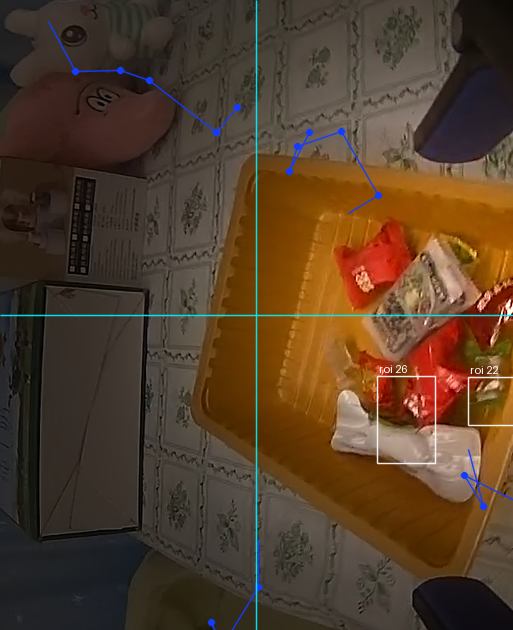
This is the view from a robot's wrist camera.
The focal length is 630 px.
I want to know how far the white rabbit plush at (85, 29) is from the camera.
About 662 mm from the camera.

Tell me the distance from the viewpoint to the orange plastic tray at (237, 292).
Close to 492 mm.

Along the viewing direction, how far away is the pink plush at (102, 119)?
692 mm, roughly.

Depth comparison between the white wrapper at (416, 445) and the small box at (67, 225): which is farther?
The small box is the more distant one.

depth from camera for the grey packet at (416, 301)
Around 384 mm.

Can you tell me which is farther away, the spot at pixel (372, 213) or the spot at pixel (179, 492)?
Farther: the spot at pixel (179, 492)

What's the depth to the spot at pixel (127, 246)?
I'd estimate 718 mm.

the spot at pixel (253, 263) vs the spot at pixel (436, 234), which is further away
Looks like the spot at pixel (253, 263).

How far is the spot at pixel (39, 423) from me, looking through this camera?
About 626 mm.

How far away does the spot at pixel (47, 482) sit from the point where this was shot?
Looks like 625 mm.

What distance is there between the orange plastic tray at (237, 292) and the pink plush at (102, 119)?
Estimated: 332 mm.

